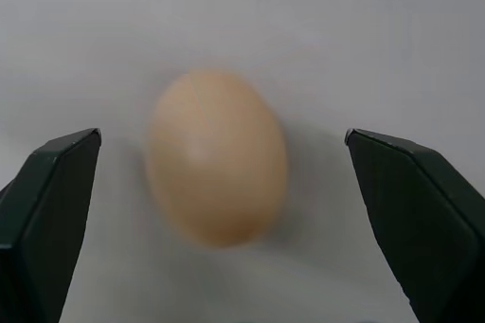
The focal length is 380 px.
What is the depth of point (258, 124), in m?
0.096
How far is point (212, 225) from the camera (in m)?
0.091
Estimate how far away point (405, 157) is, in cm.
7.7
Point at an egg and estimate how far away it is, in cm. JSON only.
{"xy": [217, 156], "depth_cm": 9.1}
